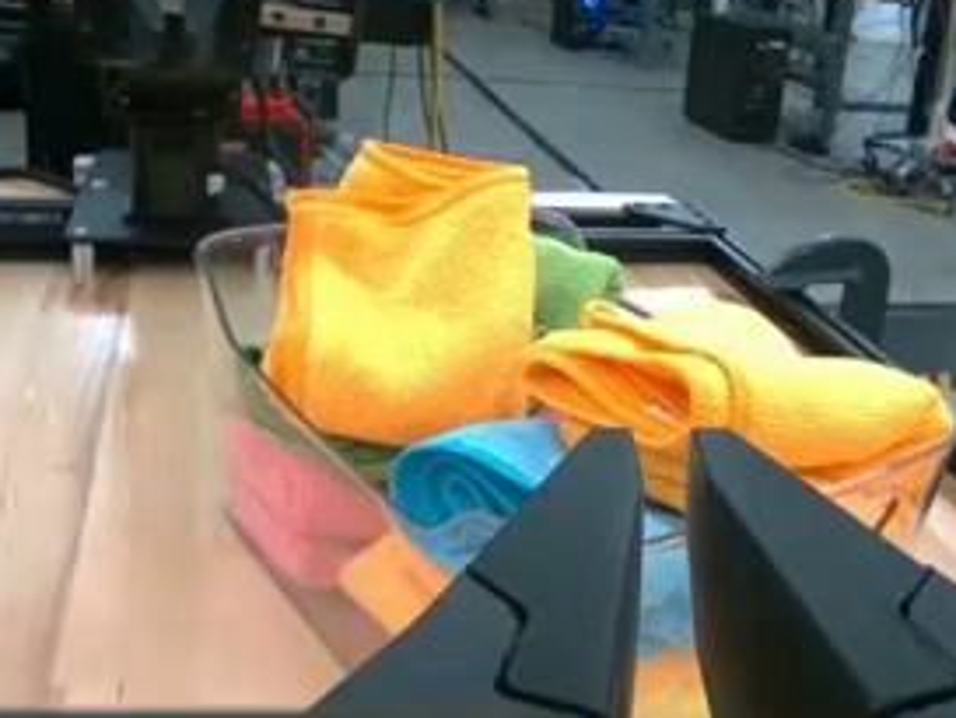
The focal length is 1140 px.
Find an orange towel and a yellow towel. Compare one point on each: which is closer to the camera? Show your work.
Orange towel: pixel (393, 583), depth: about 33.7 cm
Yellow towel: pixel (404, 316), depth: about 37.9 cm
Comparison: 33.7 < 37.9
Answer: orange towel
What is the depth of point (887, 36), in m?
5.31
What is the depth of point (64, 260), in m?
0.70
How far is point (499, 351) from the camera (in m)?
0.38
